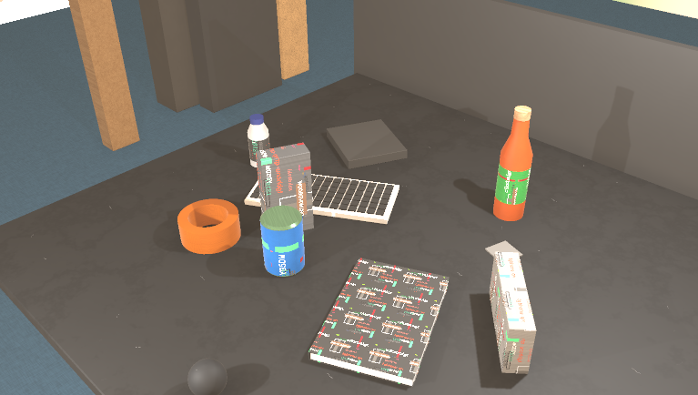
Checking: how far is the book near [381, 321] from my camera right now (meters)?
1.09
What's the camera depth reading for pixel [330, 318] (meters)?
1.10
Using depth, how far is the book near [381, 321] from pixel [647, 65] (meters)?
0.77
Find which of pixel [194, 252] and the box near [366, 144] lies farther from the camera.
box near [366, 144]
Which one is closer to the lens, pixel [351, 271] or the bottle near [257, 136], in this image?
pixel [351, 271]
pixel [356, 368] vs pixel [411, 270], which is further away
pixel [411, 270]
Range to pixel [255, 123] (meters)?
1.47
